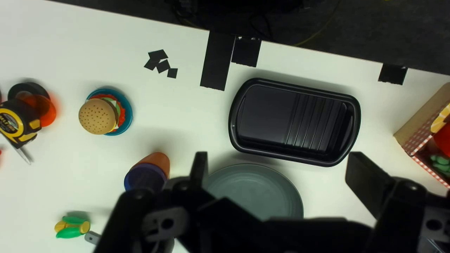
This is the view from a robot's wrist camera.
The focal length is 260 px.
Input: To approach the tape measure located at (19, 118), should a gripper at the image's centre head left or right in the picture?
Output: left
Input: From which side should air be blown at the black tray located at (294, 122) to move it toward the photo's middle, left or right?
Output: right
